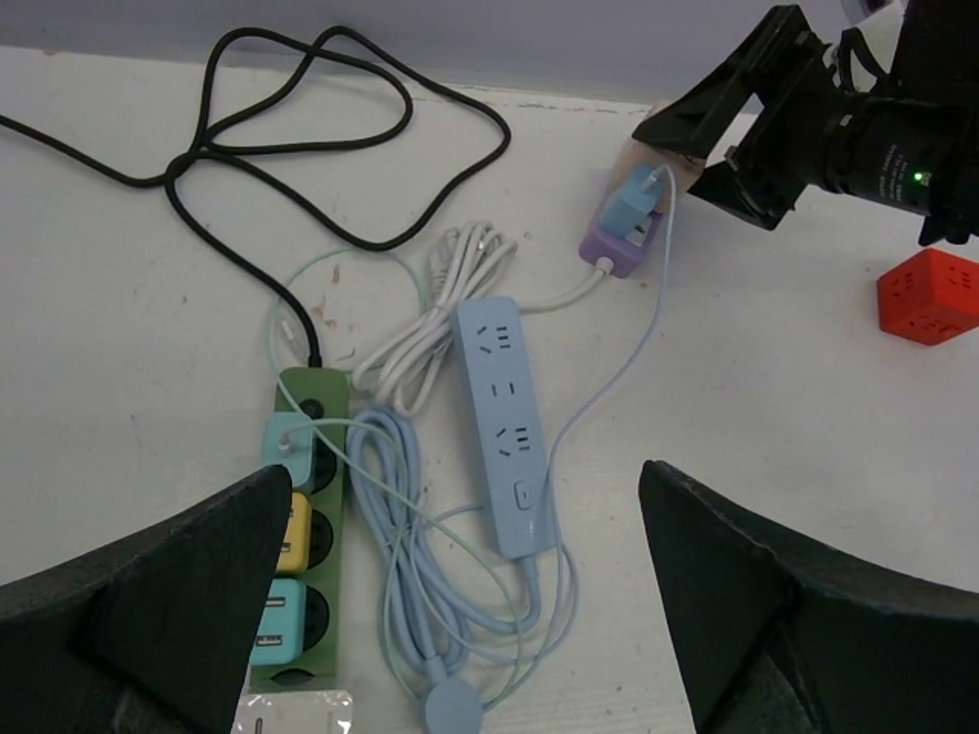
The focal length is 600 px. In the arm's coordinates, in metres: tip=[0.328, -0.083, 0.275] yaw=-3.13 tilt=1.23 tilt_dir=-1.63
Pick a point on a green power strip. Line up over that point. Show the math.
Green power strip: at (334, 517)
Where the gripper would land: (406, 553)
Offset right in the picture ≈ -0.046 m
Offset up in the picture ≈ 0.021 m
Picture right, in the arm's axes = (cos(yaw), sin(yaw)) = (cos(-3.13), sin(-3.13)) = (-1.000, -0.012)
Picture up, in the arm's axes = (-sin(yaw), cos(yaw)) = (0.012, -1.000)
Move = offset right × picture right + offset up × picture up = -0.046 × (-1.000, -0.012) + 0.021 × (0.012, -1.000) = (0.046, -0.020) m
Goal = tip + move = (0.328, -0.083) + (0.046, -0.020) = (0.374, -0.103) m
Length of the move = √(0.046² + (-0.020)²) = 0.050 m
Lined up before moving (within 0.02 m)? 0.050 ≥ 0.02, so no
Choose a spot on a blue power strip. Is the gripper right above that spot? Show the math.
Blue power strip: at (505, 421)
Where the gripper would land: (406, 553)
Offset right in the picture ≈ 0.060 m
Offset up in the picture ≈ 0.085 m
Picture right, in the arm's axes = (cos(yaw), sin(yaw)) = (cos(-3.13), sin(-3.13)) = (-1.000, -0.012)
Picture up, in the arm's axes = (-sin(yaw), cos(yaw)) = (0.012, -1.000)
Move = offset right × picture right + offset up × picture up = 0.060 × (-1.000, -0.012) + 0.085 × (0.012, -1.000) = (-0.059, -0.086) m
Goal = tip + move = (0.328, -0.083) + (-0.059, -0.086) = (0.269, -0.169) m
Length of the move = √((-0.059)² + (-0.086)²) = 0.104 m
Lined up (within 0.02 m)? 0.104 ≥ 0.02, so no
